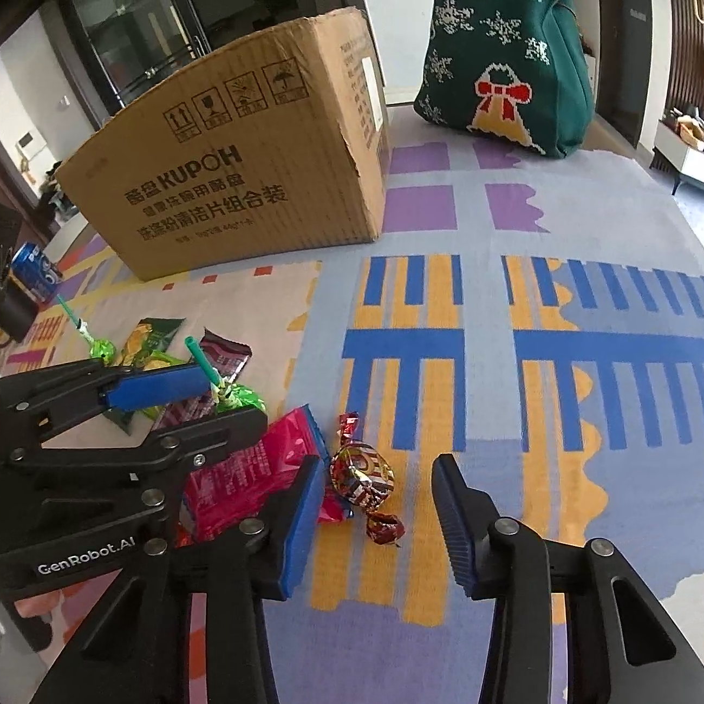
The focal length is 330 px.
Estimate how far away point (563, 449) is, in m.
0.127
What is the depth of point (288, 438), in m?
0.143
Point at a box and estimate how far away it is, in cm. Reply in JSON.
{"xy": [260, 150], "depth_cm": 14.1}
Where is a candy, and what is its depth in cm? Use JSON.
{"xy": [362, 477], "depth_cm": 11.8}
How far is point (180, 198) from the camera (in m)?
0.168
